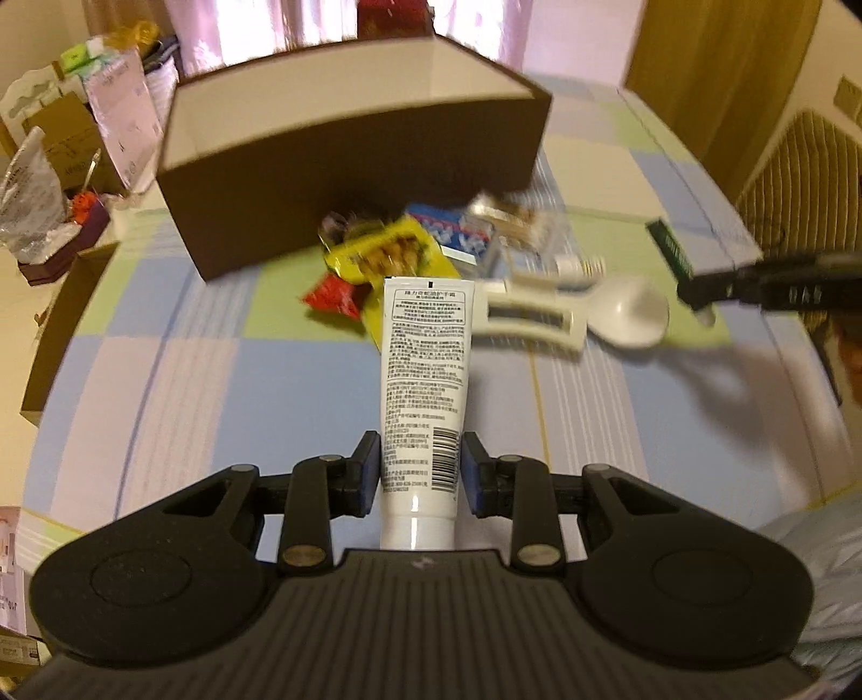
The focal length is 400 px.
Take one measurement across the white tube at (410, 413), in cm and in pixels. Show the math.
Physical size ≈ 3.2 cm
Endpoints: (381, 412), (463, 415)
Size in pixels = √((463 - 381)² + (415 - 412)²) = 82 px
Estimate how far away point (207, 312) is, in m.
0.301
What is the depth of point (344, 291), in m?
0.282
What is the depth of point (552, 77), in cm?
63.4
